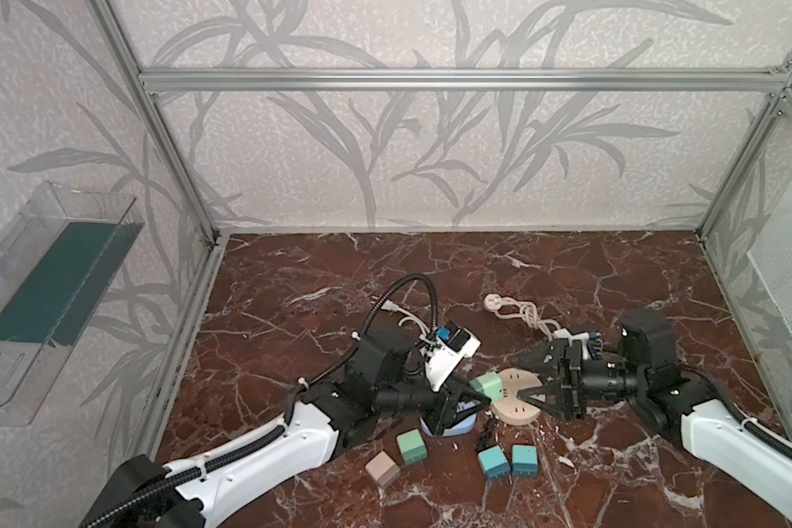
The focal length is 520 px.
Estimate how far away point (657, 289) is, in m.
1.144
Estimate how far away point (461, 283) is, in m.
1.147
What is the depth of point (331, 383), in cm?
66.7
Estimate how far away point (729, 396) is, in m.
0.974
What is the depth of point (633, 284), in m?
1.151
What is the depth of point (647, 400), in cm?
65.5
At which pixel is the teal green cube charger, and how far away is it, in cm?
(524, 456), 87.8 cm
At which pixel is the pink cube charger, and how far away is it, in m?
(381, 467), 0.859 m
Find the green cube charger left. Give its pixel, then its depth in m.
(414, 449), 0.878 m
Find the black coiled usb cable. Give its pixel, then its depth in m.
(488, 438), 0.907 m
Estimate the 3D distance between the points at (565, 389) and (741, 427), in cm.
22.3
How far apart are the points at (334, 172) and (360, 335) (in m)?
0.613
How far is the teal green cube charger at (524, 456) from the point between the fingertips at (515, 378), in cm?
18.0
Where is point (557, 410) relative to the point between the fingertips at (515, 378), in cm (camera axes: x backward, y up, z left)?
2.9, -4.0, -5.6
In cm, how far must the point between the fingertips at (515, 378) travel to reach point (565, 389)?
8.3
